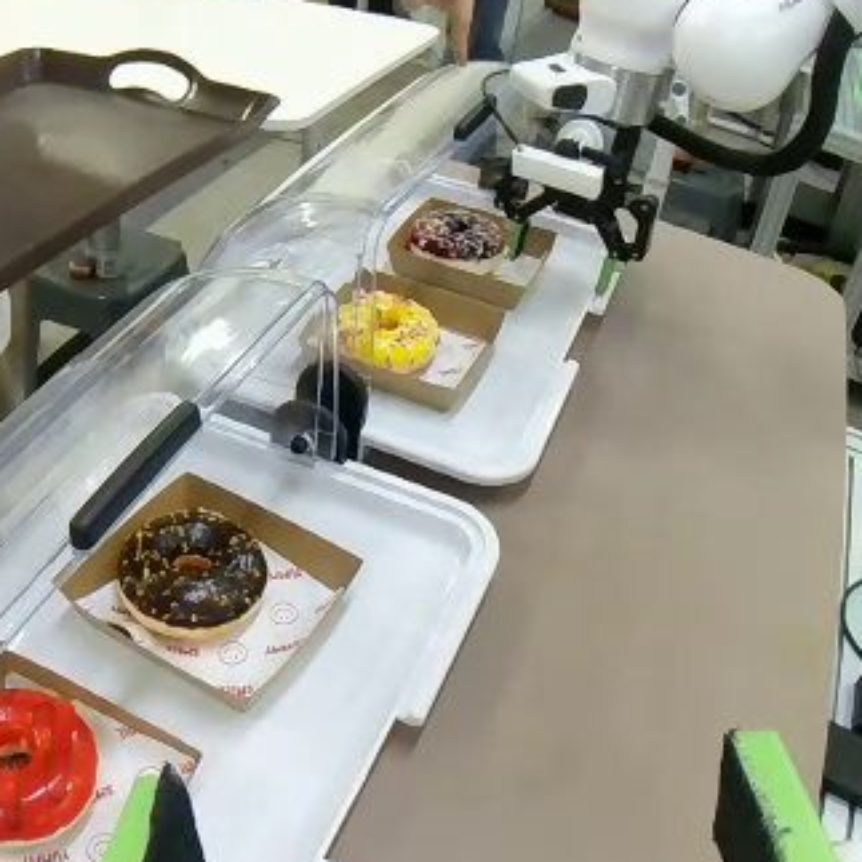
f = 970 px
Seen from the camera, the tray at 281,775 lies at a depth of 516 mm.
In reality, the chocolate donut at 193,575 is 90 mm wide.
Checking the red donut at 14,756 against the chocolate donut at 193,575, the one with less depth is the red donut.
